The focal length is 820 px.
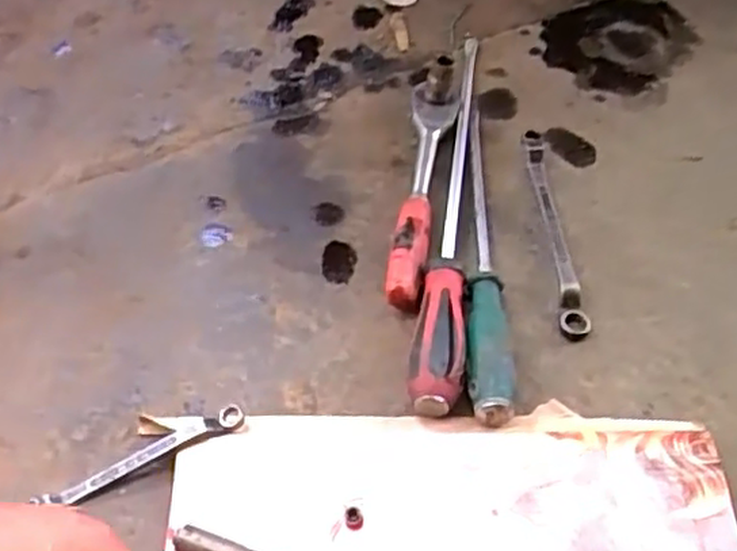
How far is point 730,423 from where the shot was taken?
0.541 metres

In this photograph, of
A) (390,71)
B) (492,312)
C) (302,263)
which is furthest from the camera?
(390,71)

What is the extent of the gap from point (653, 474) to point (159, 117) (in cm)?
52.9

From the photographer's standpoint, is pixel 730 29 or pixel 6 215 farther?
pixel 730 29

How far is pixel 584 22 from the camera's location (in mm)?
820

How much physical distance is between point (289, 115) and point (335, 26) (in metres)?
0.173

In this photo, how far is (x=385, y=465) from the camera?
504mm

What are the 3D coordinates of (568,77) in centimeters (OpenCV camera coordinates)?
(18.5, -18.3, 75.6)

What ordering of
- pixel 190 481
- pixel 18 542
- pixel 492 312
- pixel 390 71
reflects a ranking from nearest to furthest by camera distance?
pixel 18 542 < pixel 190 481 < pixel 492 312 < pixel 390 71

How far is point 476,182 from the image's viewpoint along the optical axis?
0.655 meters

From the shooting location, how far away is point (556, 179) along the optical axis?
66.2 centimetres

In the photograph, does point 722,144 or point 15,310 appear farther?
point 722,144

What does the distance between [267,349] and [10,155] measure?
1.071 ft

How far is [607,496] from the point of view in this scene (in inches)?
19.08

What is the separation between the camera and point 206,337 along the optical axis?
58.0 centimetres

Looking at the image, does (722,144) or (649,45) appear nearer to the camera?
(722,144)

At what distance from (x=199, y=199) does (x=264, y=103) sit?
146 millimetres

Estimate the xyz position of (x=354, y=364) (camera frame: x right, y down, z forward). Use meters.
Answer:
(-0.010, 0.061, 0.560)

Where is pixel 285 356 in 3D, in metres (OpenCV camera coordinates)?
(-0.058, 0.056, 0.563)

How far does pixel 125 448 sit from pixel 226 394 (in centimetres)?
7.3

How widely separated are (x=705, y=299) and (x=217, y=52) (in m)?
0.520

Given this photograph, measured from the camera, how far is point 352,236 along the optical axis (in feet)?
2.086

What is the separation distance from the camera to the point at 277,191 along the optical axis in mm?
665
